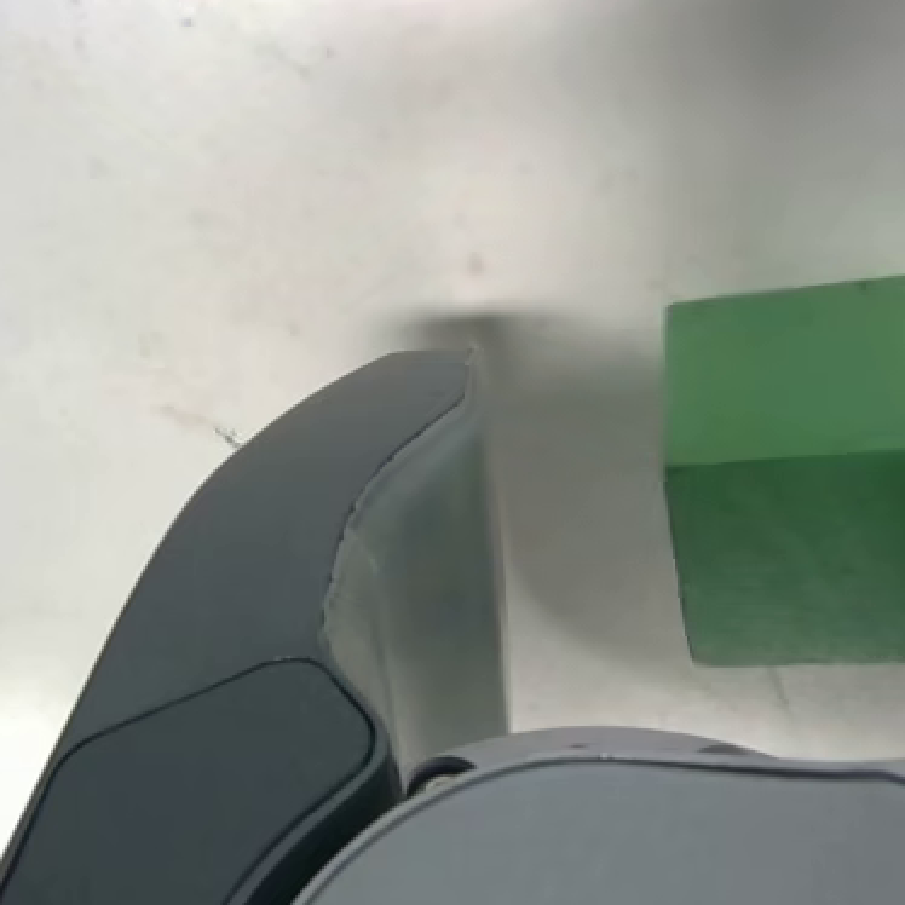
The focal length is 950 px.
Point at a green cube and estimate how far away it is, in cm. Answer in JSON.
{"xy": [836, 429], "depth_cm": 11.6}
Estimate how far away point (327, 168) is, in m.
0.14
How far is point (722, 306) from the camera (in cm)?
14.3
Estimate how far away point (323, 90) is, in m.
0.14
